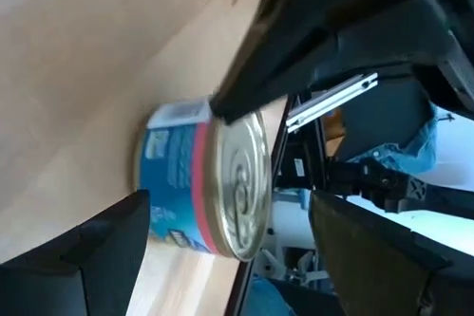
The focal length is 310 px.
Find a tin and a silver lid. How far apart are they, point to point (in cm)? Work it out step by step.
Tin: pixel (201, 156), depth ≈ 12.5 cm
Silver lid: pixel (243, 175), depth ≈ 14.6 cm
Offset across the image ≈ 2.3 cm
Depth offset = 14.6 - 12.5 = 2.1 cm
Straight-line distance = √(offset across the image² + depth offset²) = √(2.3² + 2.1²) = 3.1 cm
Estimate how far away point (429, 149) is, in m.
1.008
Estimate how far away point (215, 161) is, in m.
0.124
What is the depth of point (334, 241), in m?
0.084
